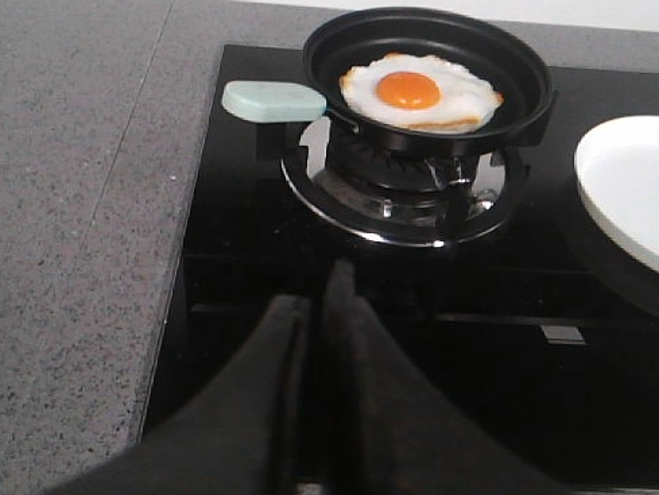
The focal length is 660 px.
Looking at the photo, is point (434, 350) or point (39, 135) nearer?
point (434, 350)

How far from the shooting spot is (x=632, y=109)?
57.5cm

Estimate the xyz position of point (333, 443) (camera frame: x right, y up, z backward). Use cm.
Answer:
(0.1, -2.8, -9.9)

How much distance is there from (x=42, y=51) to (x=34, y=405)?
0.353 meters

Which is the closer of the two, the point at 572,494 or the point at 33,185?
the point at 572,494

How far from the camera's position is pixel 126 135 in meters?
0.491

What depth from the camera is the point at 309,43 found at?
436 mm

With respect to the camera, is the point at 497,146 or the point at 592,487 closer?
the point at 592,487

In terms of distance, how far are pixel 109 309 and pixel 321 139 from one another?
19.2 centimetres

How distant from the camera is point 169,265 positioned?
1.325ft

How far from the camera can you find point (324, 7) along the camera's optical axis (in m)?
0.674

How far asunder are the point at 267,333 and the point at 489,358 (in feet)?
0.940

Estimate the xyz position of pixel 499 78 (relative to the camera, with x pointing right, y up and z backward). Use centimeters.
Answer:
(12.0, 11.9, -46.2)

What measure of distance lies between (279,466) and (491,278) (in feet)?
1.162

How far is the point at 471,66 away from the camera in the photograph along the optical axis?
47.9 cm

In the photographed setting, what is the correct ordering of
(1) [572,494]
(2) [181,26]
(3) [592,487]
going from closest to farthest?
(1) [572,494], (3) [592,487], (2) [181,26]

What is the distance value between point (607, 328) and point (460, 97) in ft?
0.544

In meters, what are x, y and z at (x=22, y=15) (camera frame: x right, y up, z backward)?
(-0.287, 0.216, -0.604)

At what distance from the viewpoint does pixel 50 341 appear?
1.181 feet

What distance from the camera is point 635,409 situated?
1.175ft

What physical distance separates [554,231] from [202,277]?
23.7 centimetres

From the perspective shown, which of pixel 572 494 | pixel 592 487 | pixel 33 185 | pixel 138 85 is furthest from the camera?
pixel 138 85

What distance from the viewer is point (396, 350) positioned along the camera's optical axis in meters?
0.102
